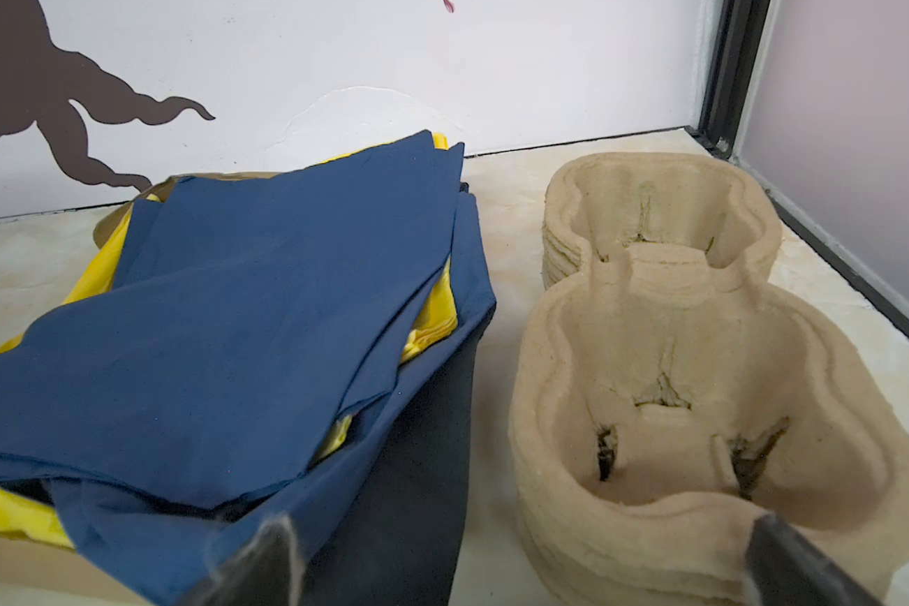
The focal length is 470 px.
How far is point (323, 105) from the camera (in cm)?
44.0
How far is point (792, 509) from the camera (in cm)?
13.6
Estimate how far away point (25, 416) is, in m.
0.172
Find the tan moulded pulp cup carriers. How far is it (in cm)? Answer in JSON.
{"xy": [704, 387], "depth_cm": 18.2}
